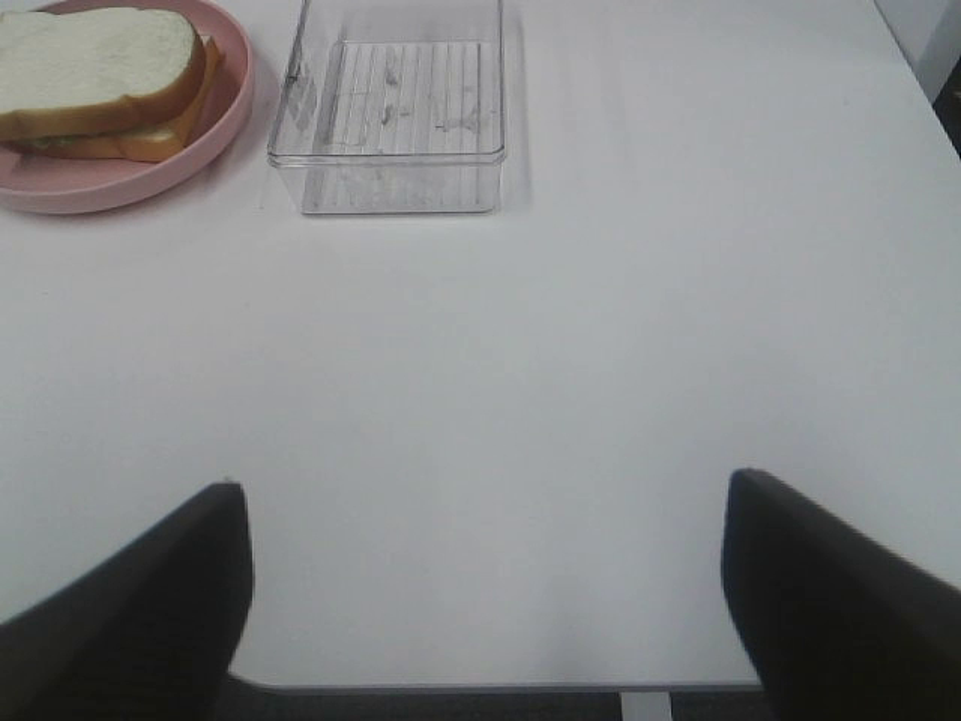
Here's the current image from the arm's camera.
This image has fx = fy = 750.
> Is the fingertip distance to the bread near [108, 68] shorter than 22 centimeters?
no
